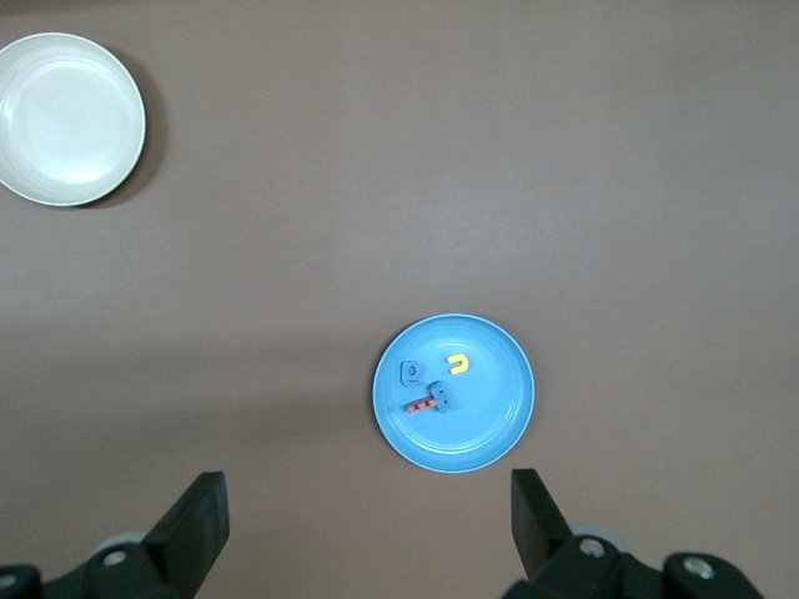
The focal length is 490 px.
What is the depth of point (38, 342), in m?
0.59
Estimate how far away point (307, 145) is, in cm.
59.4
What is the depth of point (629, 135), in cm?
60.5
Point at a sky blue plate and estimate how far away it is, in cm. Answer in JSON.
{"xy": [482, 429], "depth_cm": 60.9}
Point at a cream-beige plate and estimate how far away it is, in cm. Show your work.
Pixel: (70, 176)
Opposite edges: (73, 35), (73, 206)
Apparent size = 206 − 35 = 171 px
Real size ≈ 20.0 cm
Depth = focal length × real size ÷ apparent size = 490 × 20.0 ÷ 171 = 57.3 cm
